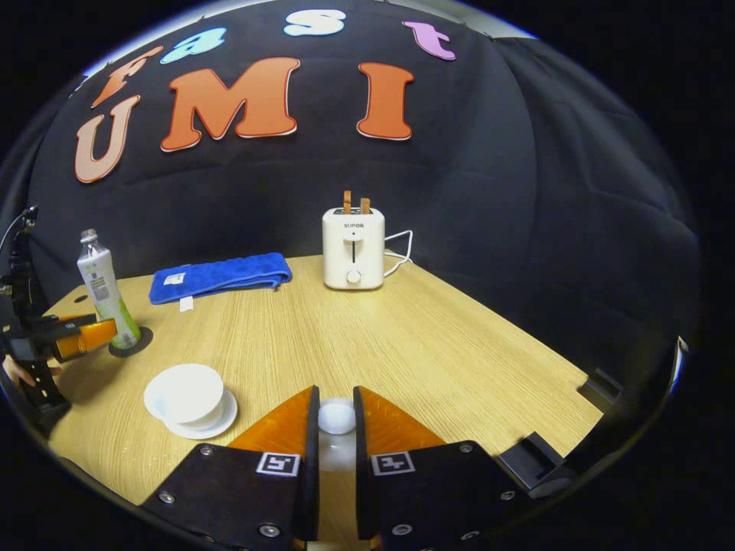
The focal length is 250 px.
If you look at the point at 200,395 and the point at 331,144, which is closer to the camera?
the point at 200,395

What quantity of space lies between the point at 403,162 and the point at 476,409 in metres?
0.726

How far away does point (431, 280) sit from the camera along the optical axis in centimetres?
57.1

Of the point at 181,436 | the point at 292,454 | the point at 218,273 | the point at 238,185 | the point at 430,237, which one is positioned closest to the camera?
the point at 292,454

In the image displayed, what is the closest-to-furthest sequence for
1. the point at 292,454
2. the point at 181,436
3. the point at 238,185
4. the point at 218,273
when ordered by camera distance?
1. the point at 292,454
2. the point at 181,436
3. the point at 218,273
4. the point at 238,185

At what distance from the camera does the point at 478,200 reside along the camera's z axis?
713mm

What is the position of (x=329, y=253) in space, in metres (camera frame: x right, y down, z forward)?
(-0.074, -0.049, 0.479)

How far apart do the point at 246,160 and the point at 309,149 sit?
16.8cm

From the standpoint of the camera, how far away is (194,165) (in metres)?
0.448

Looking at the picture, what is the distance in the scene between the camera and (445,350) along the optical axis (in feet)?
1.021

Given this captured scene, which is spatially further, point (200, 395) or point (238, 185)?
point (238, 185)

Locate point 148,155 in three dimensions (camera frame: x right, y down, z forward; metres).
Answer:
(-0.548, -0.372, 0.360)

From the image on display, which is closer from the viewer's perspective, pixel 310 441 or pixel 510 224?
pixel 310 441

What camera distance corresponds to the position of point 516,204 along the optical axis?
26.15 inches

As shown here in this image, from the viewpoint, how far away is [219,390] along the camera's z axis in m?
0.153

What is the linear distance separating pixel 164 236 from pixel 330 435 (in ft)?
2.295

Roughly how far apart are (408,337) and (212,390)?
0.872ft

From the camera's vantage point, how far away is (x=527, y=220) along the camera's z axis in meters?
0.661

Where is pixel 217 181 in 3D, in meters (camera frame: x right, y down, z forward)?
(-0.373, -0.282, 0.500)

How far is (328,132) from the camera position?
55.1 centimetres

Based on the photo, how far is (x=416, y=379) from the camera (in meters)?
0.256

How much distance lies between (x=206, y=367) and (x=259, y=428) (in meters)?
0.138

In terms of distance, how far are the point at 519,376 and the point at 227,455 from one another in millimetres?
323
